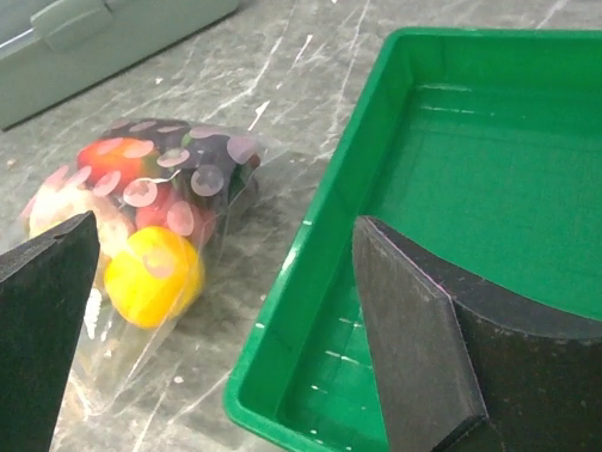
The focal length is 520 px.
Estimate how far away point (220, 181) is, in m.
0.412
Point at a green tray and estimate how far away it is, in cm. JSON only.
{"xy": [533, 147], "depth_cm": 43.2}
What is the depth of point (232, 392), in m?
0.332
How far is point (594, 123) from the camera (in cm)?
42.4
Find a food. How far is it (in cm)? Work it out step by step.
Position in the image: (153, 279)
Endpoints: (119, 314), (187, 241)
Apparent span = sqrt((187 - 119)**2 + (314 - 241)**2) = 100 px
Actual span ~ 7.3 cm
Depth = focal length * actual span / apparent span = 520 * 7.3 / 100 = 38.0 cm
